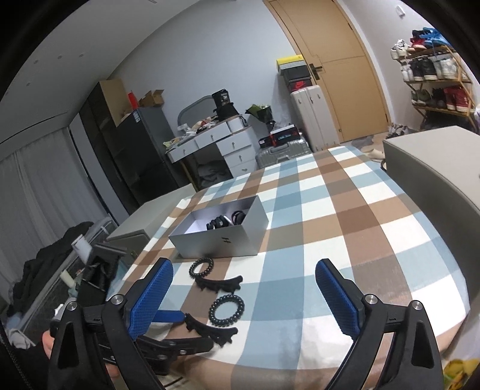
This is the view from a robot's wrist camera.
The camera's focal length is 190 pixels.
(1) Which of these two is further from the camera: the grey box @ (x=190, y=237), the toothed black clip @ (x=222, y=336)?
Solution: grey box
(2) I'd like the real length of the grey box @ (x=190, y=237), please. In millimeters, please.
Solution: 200
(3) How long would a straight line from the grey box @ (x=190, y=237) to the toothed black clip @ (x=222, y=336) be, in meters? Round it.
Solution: 0.20
